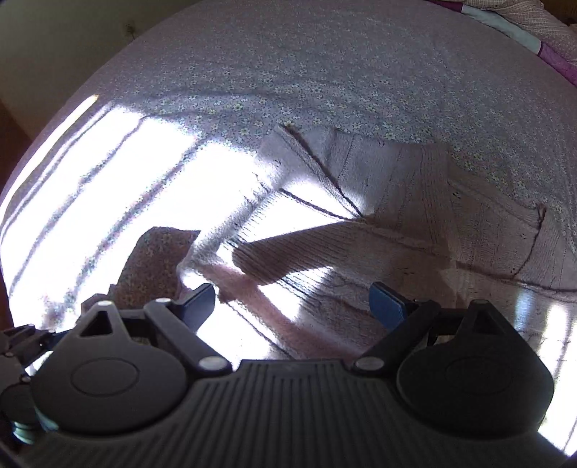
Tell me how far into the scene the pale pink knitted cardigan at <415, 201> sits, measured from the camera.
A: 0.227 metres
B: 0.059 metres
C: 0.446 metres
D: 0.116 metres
A

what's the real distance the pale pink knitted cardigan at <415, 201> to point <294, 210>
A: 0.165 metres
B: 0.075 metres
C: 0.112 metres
C

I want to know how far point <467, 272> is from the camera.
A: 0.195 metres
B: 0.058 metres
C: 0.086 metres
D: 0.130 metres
A

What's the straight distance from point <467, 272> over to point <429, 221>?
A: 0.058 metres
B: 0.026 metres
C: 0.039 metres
A

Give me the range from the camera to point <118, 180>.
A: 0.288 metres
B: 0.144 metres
A

